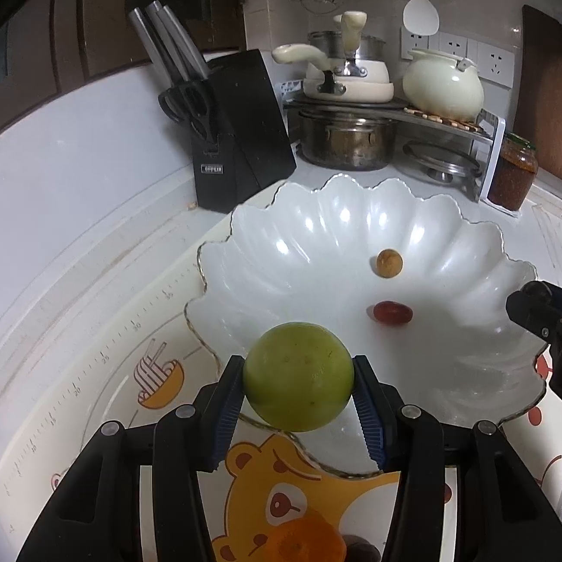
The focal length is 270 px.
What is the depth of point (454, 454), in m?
0.060
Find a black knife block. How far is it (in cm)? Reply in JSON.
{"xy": [240, 129], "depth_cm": 28.5}
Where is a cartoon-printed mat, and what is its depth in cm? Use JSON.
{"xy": [145, 346], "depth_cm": 22.1}
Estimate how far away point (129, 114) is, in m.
0.241
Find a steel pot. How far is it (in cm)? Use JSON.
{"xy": [344, 138], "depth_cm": 40.9}
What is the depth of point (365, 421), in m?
0.087
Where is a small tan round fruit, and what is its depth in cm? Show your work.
Position in the image: (388, 262)
Edges: (388, 248), (388, 278)
Apparent size = 278 - 248 = 30 px
Real size ~ 2.9 cm
Depth = focal length * real size / apparent size = 270 * 2.9 / 30 = 26.1 cm
